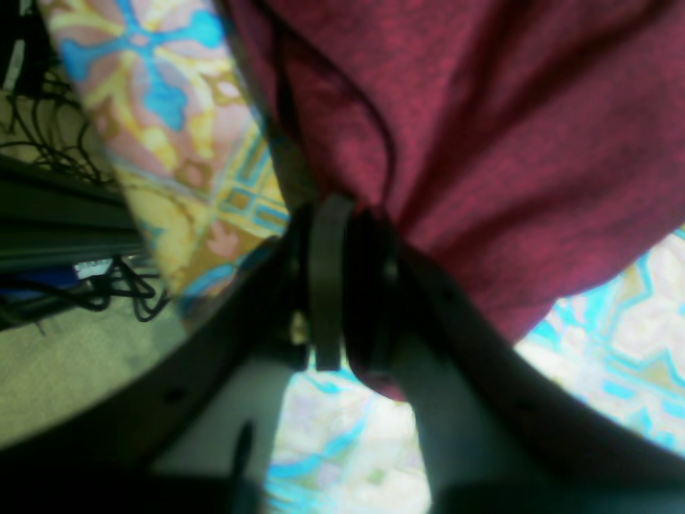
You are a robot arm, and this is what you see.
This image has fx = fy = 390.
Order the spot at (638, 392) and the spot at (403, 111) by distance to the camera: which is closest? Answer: The spot at (403, 111).
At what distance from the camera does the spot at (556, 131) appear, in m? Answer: 0.135 metres.
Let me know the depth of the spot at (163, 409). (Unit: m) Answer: 0.054 metres.
